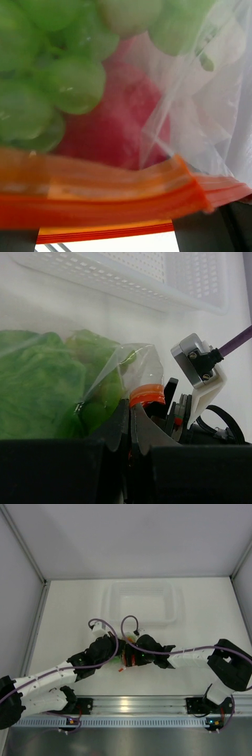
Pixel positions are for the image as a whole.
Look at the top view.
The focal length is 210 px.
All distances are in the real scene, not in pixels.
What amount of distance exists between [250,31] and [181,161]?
0.08 meters

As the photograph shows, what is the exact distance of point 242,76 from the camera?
0.12 m

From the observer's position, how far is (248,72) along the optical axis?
0.12 m

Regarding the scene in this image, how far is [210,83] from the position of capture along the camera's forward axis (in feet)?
0.43

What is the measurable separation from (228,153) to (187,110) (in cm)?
3.7

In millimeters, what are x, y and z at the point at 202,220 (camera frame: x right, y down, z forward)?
(32, 39, 87)

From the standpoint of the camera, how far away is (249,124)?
4.96 inches

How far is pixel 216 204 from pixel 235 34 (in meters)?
0.10

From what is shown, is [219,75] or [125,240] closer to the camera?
[219,75]

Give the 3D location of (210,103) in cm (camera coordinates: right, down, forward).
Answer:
(5.3, -1.4, 13.3)

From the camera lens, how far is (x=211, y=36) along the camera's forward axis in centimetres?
12.4

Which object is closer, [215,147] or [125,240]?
[215,147]

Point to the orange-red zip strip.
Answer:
[75,204]

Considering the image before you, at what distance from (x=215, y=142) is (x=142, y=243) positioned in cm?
10.8

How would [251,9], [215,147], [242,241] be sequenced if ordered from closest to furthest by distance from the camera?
[242,241] < [251,9] < [215,147]

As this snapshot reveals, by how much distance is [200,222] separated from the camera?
8.8cm

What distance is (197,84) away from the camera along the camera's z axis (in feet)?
0.43

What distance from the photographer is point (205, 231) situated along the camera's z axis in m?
0.08
